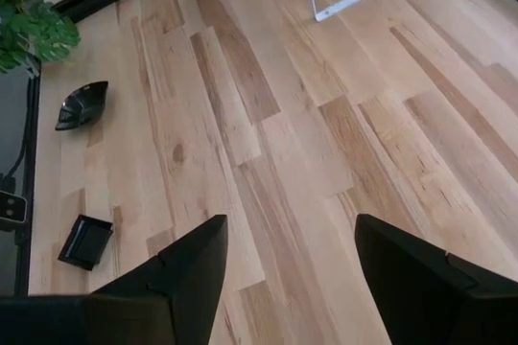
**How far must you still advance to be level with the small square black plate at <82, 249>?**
236 mm

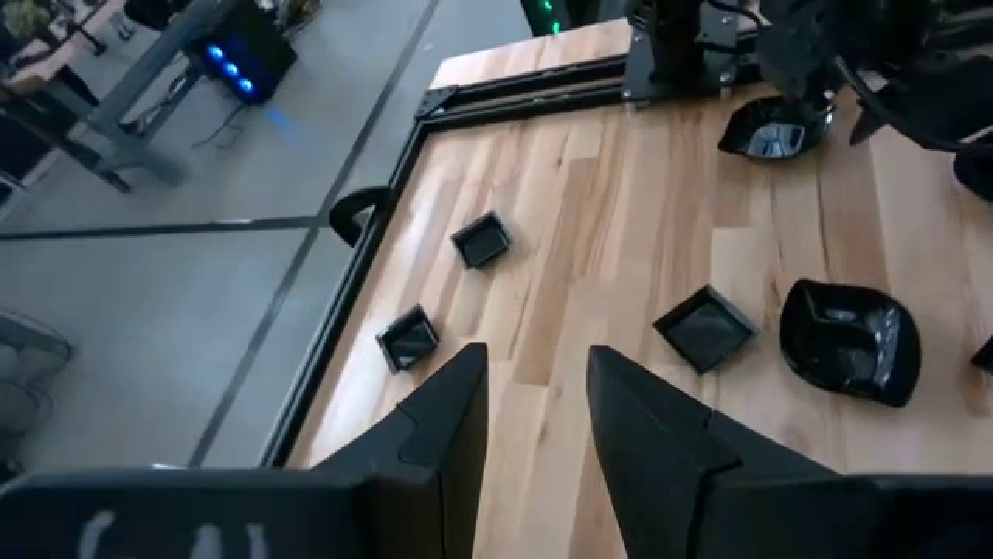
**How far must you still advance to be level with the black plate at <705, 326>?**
293 mm

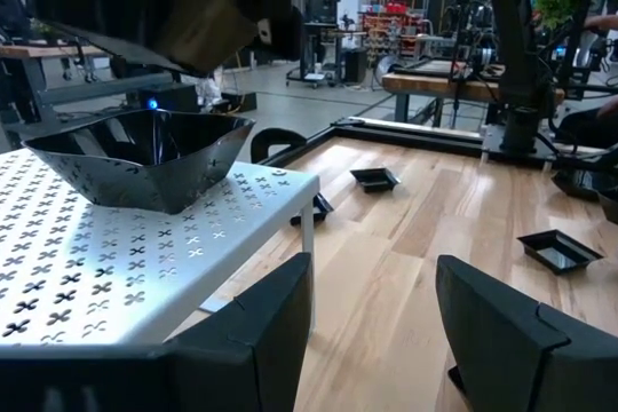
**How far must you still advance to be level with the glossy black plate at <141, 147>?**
137 mm

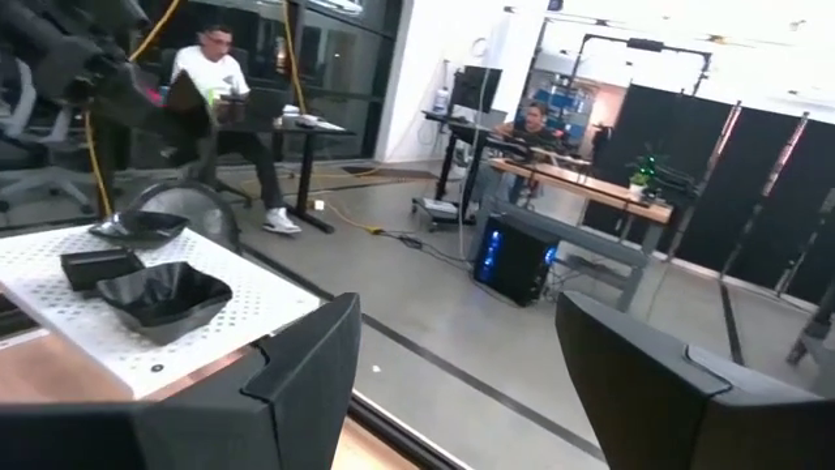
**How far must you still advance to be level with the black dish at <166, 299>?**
281 mm

